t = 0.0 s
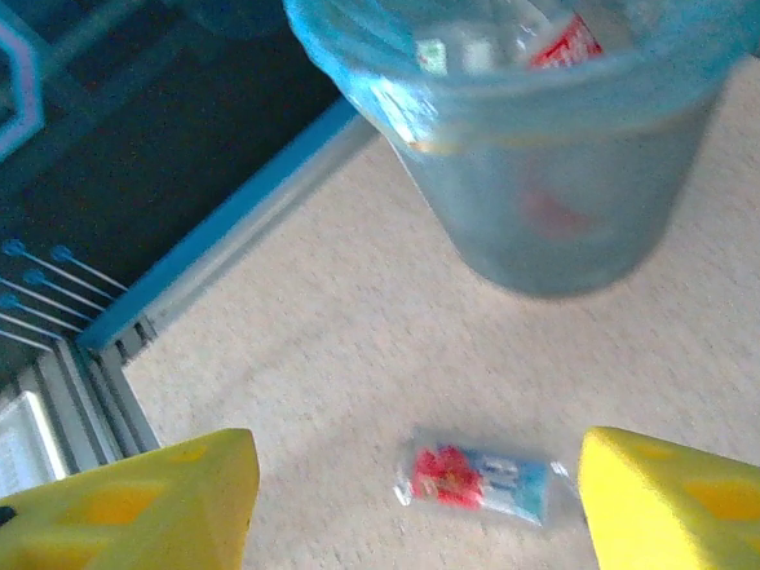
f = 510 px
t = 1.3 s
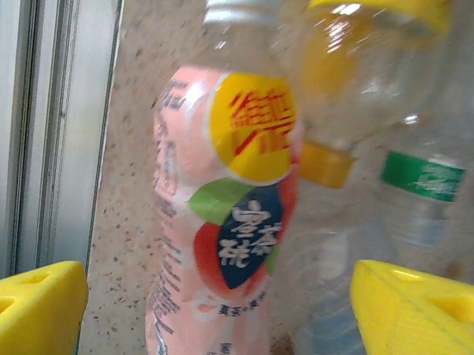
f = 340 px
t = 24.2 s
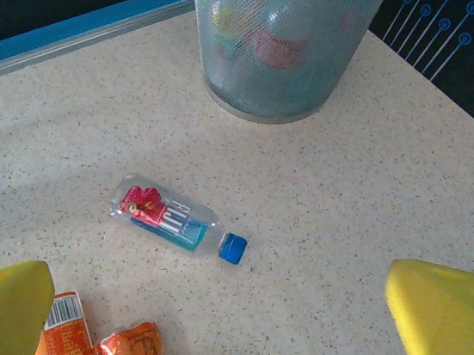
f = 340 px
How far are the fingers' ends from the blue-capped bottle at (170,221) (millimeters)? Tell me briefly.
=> It measures 277 mm.
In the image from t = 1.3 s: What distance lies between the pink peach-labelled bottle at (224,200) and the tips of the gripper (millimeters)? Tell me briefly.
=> Approximately 38 mm.
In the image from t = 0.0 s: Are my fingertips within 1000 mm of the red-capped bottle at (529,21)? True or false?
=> true
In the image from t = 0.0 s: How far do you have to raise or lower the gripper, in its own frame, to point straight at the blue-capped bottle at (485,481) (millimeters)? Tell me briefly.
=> 220 mm down in the tool frame.
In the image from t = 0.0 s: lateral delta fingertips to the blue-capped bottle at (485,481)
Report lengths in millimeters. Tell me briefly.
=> About 51 mm right.
